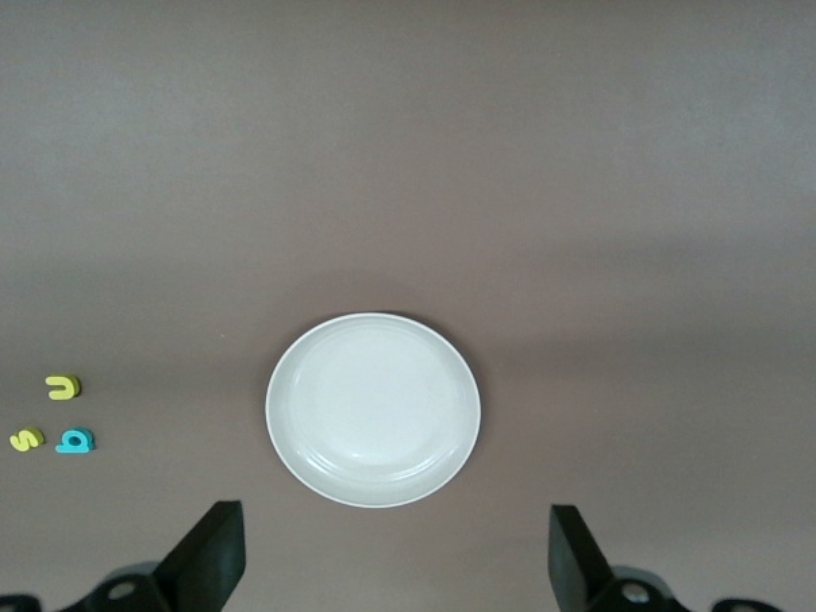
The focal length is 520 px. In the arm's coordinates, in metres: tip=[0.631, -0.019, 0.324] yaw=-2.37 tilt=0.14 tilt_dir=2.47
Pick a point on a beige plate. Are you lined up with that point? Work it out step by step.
Beige plate: pixel (374, 410)
Going straight down, the gripper lands at: (413, 301)
Offset right in the picture: about -0.039 m
Offset up in the picture: about -0.106 m
Picture right, in the arm's axes = (cos(yaw), sin(yaw)) = (cos(-2.37), sin(-2.37)) = (-0.717, -0.697)
Picture up, in the arm's axes = (-sin(yaw), cos(yaw)) = (0.697, -0.717)
Move = offset right * picture right + offset up * picture up = -0.039 * (-0.717, -0.697) + (-0.106) * (0.697, -0.717) = (-0.046, 0.103) m
Target = tip + move = (0.631, -0.019) + (-0.046, 0.103) = (0.585, 0.084) m
Length of the move = sqrt((-0.046)^2 + 0.103^2) = 0.113 m
Lined up (within 0.02 m)? 0.113 >= 0.02, so no
